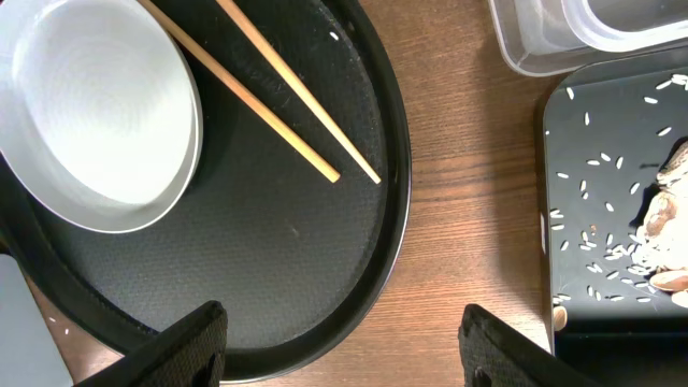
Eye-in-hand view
Prompt: In a straight line, how far is the black tray near (275,242) from the fingertips?
[a] 9 centimetres
[b] 18 centimetres
Response: b

